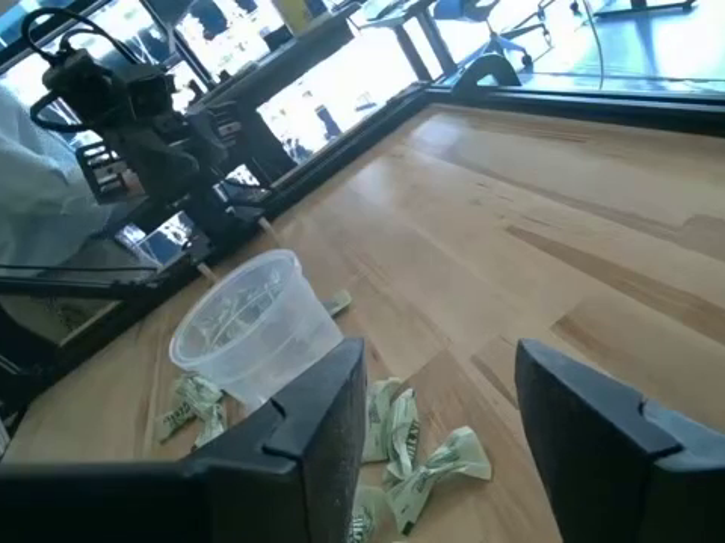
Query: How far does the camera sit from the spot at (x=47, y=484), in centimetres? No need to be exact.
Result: 4 centimetres
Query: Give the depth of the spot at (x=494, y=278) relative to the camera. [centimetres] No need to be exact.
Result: 34 centimetres
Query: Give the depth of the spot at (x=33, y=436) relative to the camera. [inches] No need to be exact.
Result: 24 inches
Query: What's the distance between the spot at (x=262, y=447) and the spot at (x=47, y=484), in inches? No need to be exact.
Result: 1 inch
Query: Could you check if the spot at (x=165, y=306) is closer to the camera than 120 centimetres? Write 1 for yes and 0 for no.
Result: 1
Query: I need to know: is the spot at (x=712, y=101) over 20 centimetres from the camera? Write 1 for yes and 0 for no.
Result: 1
